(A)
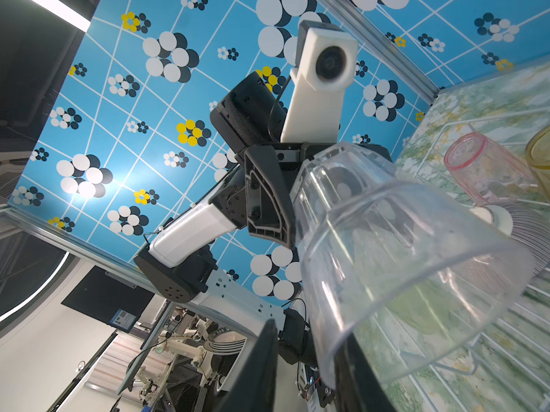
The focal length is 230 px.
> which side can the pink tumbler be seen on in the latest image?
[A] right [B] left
A
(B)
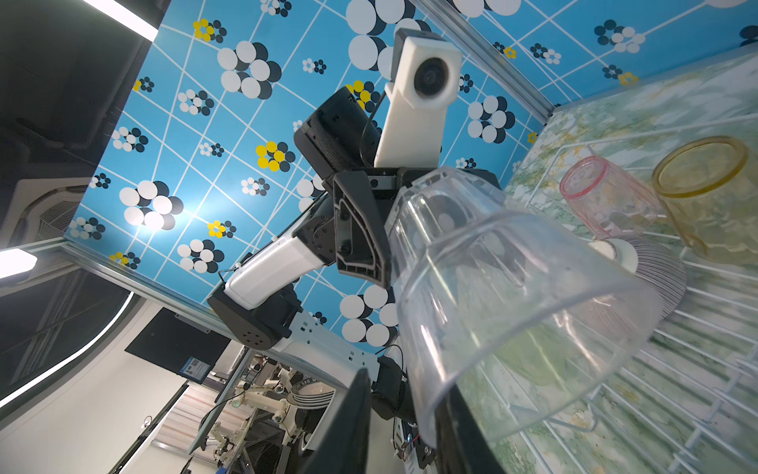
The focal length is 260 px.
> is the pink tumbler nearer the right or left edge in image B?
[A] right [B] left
A
